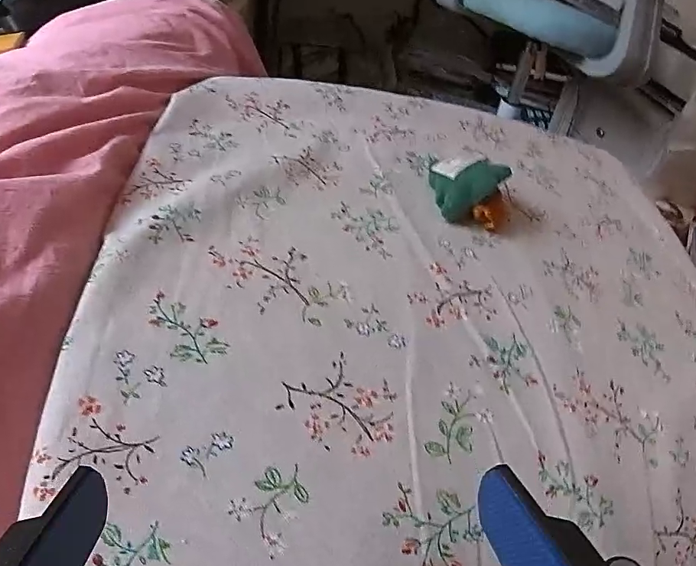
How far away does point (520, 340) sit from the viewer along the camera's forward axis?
10.43 inches

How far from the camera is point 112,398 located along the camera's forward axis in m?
0.187

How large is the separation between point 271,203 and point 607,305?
0.817ft

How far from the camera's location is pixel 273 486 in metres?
0.176

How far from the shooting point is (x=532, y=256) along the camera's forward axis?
32.7cm

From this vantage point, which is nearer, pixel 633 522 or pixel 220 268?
pixel 633 522

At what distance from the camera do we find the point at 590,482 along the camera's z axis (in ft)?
0.664

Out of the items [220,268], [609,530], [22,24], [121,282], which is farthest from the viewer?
[22,24]

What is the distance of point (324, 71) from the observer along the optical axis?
1266 millimetres

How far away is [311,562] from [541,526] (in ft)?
0.356

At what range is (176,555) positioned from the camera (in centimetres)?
14.6

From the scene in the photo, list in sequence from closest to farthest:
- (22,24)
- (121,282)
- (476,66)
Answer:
(121,282), (22,24), (476,66)

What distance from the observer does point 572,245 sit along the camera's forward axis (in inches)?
13.79

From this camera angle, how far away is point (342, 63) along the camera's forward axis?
1264 mm

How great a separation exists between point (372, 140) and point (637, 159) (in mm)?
804

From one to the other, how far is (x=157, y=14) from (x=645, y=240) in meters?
0.593

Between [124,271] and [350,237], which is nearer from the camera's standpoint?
[124,271]

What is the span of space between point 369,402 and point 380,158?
227 millimetres

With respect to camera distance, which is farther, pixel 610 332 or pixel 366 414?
pixel 610 332

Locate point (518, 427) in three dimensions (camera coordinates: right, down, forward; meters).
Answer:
(0.089, 0.071, 0.221)

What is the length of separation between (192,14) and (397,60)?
0.942 m

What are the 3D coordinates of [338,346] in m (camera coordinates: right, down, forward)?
(-0.005, 0.032, 0.236)

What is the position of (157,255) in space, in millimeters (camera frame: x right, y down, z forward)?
(-108, -18, 254)
